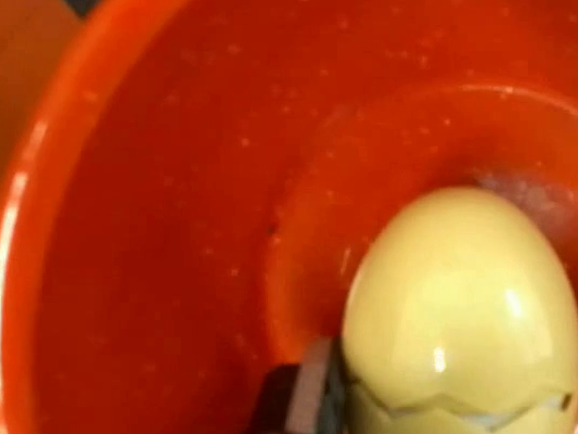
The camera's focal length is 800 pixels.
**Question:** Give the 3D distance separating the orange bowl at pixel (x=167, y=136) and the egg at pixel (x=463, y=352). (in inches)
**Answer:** 2.4

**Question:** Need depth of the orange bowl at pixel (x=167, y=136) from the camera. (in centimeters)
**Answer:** 13.7

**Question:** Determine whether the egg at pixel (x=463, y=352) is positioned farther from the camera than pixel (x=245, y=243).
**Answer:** no

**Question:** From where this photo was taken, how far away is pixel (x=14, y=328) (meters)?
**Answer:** 0.123

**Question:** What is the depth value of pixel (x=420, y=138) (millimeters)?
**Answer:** 163

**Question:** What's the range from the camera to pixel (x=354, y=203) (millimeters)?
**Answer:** 166

